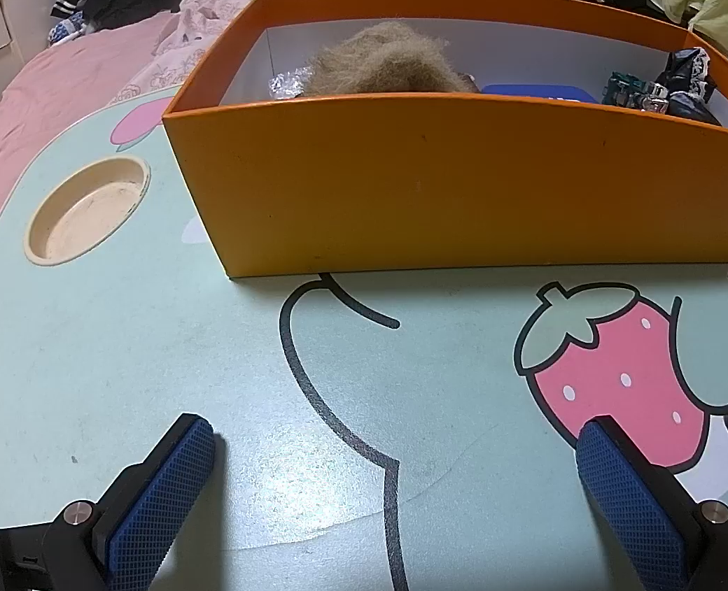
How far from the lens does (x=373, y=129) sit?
109 mm

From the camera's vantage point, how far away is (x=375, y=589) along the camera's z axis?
9.4cm

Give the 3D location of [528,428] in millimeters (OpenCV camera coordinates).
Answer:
(49, 40, 118)

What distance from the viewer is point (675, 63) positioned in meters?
0.162

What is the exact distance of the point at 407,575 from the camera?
96mm

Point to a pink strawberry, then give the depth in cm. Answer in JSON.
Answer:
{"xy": [621, 382], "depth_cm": 12.4}

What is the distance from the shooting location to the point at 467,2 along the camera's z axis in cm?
18.2

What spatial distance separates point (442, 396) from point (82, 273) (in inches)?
6.34

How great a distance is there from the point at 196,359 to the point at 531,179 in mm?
124

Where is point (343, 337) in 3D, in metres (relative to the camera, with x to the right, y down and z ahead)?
(-0.007, 0.014, 0.140)

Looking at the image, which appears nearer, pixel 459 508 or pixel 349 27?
pixel 459 508

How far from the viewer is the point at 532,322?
14.0 cm

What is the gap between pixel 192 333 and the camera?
0.472ft

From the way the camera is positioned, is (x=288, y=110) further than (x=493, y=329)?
No

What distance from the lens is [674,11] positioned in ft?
2.117

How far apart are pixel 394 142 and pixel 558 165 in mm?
50

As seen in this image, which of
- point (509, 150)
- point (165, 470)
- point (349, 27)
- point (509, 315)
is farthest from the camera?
point (349, 27)

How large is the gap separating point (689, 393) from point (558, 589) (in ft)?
0.276
